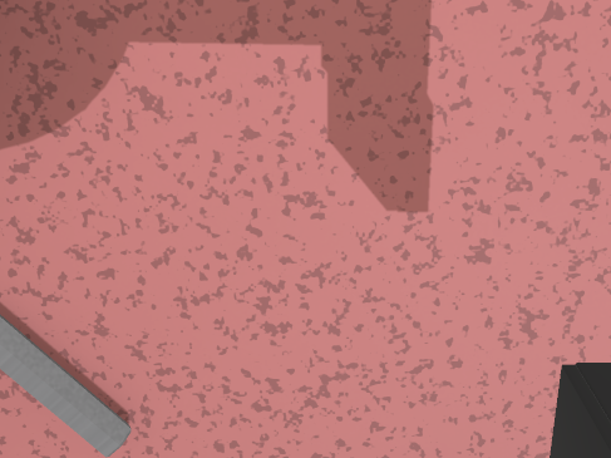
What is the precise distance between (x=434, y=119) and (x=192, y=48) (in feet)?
0.143

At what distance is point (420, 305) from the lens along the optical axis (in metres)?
0.146

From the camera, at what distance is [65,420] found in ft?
0.488

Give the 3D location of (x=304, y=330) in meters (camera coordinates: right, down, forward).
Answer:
(0.000, 0.020, 0.148)

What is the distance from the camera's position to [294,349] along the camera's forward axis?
0.150m

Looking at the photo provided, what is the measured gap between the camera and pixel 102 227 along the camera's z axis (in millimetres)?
142

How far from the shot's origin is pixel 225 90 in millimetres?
133

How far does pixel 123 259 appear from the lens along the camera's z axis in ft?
0.473

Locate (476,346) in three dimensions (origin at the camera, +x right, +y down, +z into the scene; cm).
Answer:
(3.3, 2.3, 14.8)

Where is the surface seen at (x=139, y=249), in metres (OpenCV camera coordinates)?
(-0.031, 0.004, 0.143)

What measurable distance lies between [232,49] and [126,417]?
0.077 meters

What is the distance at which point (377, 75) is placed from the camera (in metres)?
0.131

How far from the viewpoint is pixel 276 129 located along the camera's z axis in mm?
135

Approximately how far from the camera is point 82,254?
14.4 centimetres
